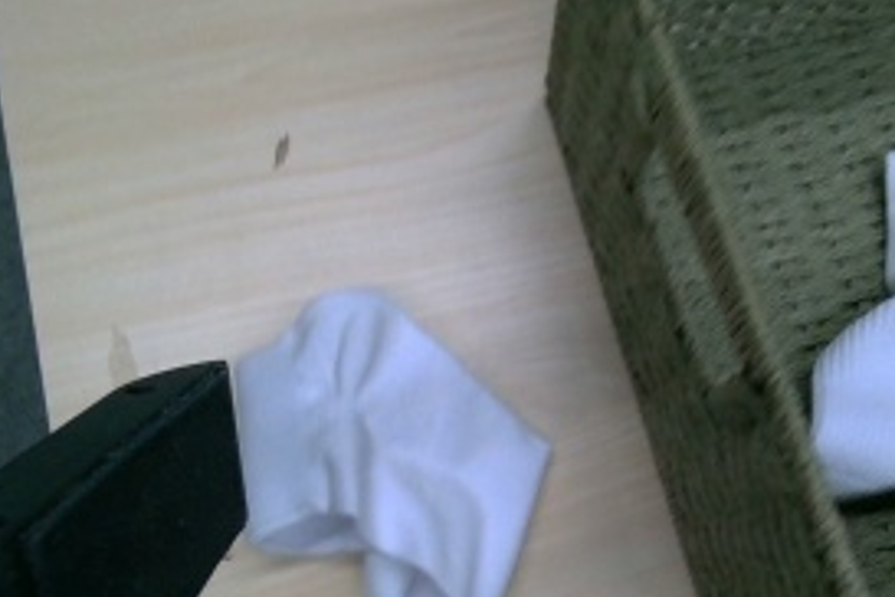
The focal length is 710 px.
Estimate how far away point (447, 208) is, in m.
0.316
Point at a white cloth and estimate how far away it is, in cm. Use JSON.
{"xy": [395, 460], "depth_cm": 27.1}
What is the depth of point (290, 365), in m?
0.272
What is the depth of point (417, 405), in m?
0.279
